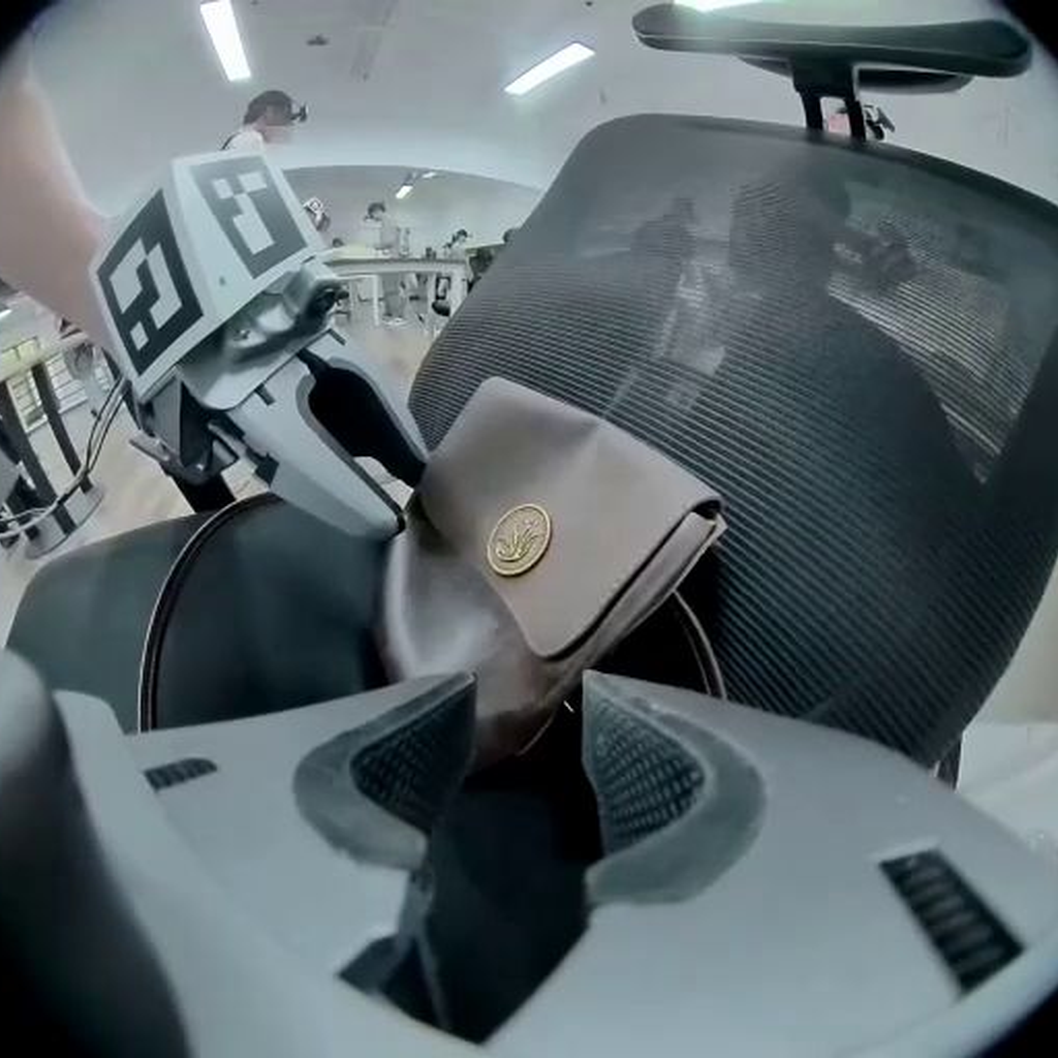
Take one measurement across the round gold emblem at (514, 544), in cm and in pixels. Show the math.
Real span ≈ 3.8 cm
Edge pixels: (493, 566), (547, 512)
Apparent span = √((547 − 493)² + (566 − 512)²) = 76 px
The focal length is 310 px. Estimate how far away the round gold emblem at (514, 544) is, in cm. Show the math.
Distance from the camera = focal length × real span / apparent span = 310 × 3.8 / 76 = 15.5 cm
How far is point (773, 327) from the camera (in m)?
0.120
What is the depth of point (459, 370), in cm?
24.3
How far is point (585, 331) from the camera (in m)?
0.182
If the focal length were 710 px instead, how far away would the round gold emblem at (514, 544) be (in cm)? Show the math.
Distance from the camera = focal length × real span / apparent span = 710 × 3.8 / 76 = 35.5 cm
